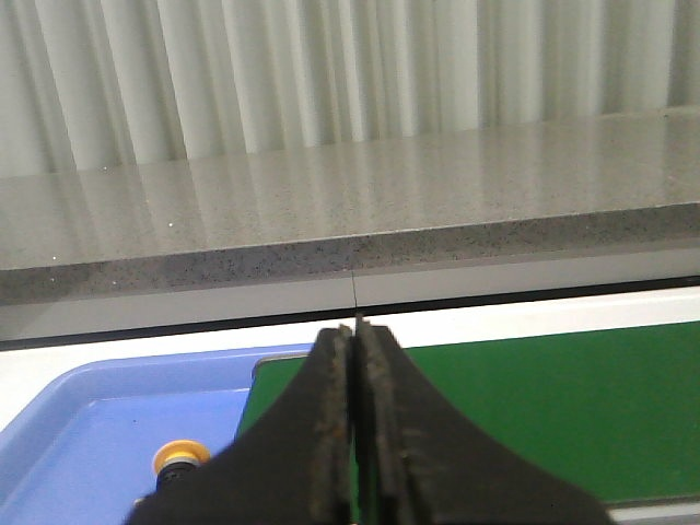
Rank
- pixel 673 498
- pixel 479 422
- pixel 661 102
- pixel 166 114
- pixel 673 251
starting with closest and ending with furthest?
pixel 673 498 < pixel 479 422 < pixel 673 251 < pixel 661 102 < pixel 166 114

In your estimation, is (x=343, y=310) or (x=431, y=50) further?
(x=431, y=50)

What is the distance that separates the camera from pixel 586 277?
57.8 centimetres

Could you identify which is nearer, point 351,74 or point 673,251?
point 673,251

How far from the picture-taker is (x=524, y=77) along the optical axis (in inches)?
40.73

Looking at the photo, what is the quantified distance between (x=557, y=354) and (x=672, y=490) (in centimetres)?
12.1

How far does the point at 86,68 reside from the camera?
1.092 metres

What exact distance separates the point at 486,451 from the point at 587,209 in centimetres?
54.6

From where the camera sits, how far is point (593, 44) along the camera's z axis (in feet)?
3.269

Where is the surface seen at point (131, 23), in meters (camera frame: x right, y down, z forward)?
(-0.427, -0.418, 1.053)

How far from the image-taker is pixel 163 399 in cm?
48.2

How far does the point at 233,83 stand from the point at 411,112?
36.7cm

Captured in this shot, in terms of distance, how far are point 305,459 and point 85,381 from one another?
49.0 centimetres

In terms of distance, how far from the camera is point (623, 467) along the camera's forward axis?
0.267 metres

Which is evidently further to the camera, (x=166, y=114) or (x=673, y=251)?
(x=166, y=114)

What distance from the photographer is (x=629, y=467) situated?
0.266m

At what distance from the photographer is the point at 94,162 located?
3.772ft

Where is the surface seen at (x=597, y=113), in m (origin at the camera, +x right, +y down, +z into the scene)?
(0.477, -0.242, 1.044)

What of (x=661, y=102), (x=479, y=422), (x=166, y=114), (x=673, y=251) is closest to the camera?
(x=479, y=422)

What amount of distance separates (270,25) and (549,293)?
0.767 metres

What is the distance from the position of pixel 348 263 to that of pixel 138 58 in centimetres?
76.1

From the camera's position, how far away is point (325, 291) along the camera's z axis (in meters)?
0.592

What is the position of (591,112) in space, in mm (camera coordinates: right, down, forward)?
(464, -244, 1044)
